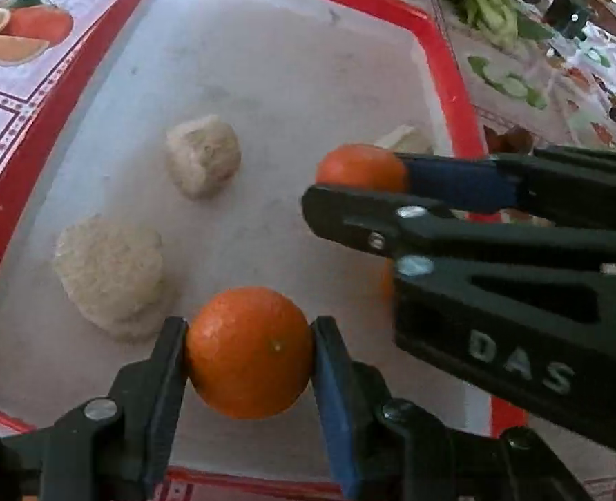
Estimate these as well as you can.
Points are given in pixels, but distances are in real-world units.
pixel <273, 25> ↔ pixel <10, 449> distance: 11 inches
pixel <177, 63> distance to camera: 8 inches
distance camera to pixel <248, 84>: 8 inches
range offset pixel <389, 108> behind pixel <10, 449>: 7 inches
